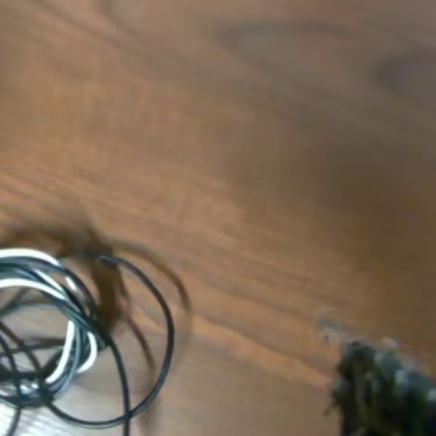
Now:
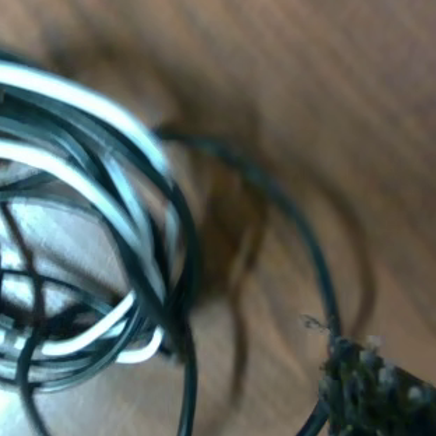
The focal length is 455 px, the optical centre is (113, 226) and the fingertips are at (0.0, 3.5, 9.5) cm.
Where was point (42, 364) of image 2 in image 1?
[49, 388]
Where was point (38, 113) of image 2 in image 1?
[3, 266]
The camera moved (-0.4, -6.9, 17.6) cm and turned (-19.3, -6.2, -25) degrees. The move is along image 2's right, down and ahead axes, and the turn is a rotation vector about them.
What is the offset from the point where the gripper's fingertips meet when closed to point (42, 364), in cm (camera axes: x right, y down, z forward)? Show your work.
Same point in image 1: (49, 388)
Lens distortion: small
With the camera's turn undone = (49, 388) rotated by (19.3, 6.2, 25) degrees = (73, 203)
Shift in y = 203 - 364 = -161 px
Pixels from centre = 203 - 226 = -23 px
Depth = (focal length × move down - pixels from centre × move ahead) / shift = (455 × (-6.9) - (-23) × 17.6) / (-161) = (-3139.5 - (-404.8)) / (-161) = -2734.7 / (-161) = 17.0 cm
Right of the camera = (x - centre x) × depth / focal length = (42 - 113) × 17.0 / 455 = -2.7 cm
Down from the camera = (y - centre y) × depth / focal length = (364 - 226) × 17.0 / 455 = 5.2 cm
Offset = (right, down, depth) - fingertips = (-2.7, 5.2, 17.0) - (0.0, 3.5, 9.5) = (-2.7, 1.7, 7.5) cm
Would the fingertips close on that exact spot? no
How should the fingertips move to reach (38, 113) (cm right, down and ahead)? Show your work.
Same point in image 1: (3, 266)
Lens distortion: small
With the camera's turn undone = (3, 266) rotated by (19.3, 6.2, 25) degrees = (76, 74)
Shift in y = 74 - 113 = -39 px
Pixels from centre = 74 - 226 = -152 px
Depth = (focal length × move down - pixels from centre × move ahead) / shift = (455 × (-6.9) - (-152) × 17.6) / (-39) = (-3139.5 - (-2675.2)) / (-39) = -464.3 / (-39) = 11.9 cm
Right of the camera = (x - centre x) × depth / focal length = (38 - 113) × 11.9 / 455 = -2.0 cm
Down from the camera = (y - centre y) × depth / focal length = (113 - 226) × 11.9 / 455 = -3.0 cm
Offset = (right, down, depth) - fingertips = (-2.0, -3.0, 11.9) - (0.0, 3.5, 9.5) = (-2.0, -6.5, 2.4) cm
Would the fingertips close on that exact spot? no
